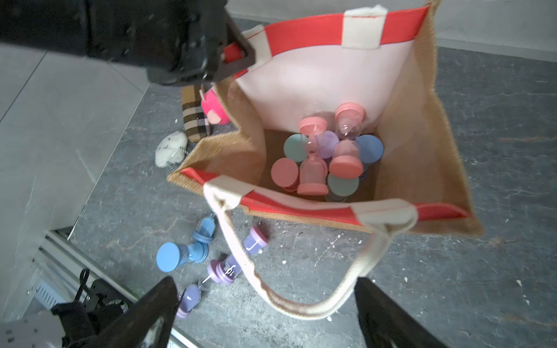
### How distant is the bag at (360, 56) from the gripper fingertips? In centimeters, please. Digits only.
23.8

